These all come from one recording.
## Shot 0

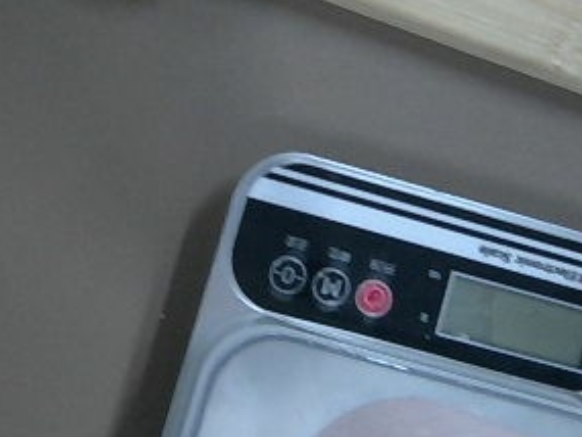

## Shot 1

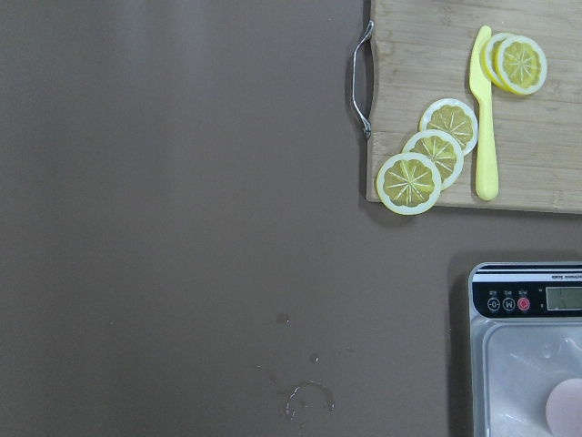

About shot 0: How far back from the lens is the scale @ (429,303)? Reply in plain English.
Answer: The depth is 12.3 inches.
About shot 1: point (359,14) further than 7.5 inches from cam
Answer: yep
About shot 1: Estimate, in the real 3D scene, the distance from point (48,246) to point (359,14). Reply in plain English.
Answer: I'd say 14.5 inches.
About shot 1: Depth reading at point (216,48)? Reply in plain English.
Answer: It's about 16.0 inches away.
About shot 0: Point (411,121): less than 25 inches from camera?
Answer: yep
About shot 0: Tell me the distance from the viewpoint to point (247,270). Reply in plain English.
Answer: About 12.0 inches from the camera.
